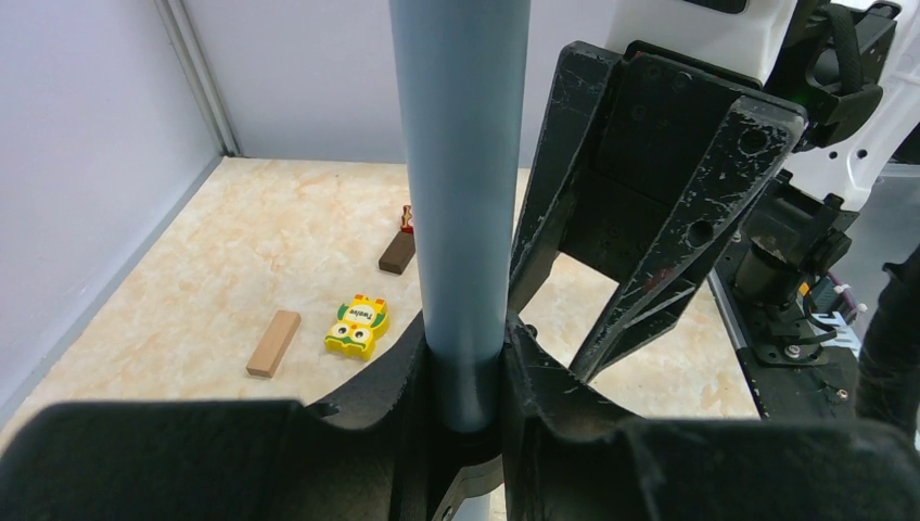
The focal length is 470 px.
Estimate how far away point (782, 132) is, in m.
0.139
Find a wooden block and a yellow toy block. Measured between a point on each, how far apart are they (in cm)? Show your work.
Wooden block: pixel (273, 343), depth: about 48.1 cm
Yellow toy block: pixel (358, 325), depth: about 49.1 cm
Difference in the image plane: about 8.7 cm
Depth difference = 49.1 - 48.1 = 1.0 cm
Total distance = sqrt(difference in the image plane^2 + depth difference^2) = sqrt(8.7^2 + 1.0^2) = 8.8 cm
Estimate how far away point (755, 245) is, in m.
0.498
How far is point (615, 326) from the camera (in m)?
0.167
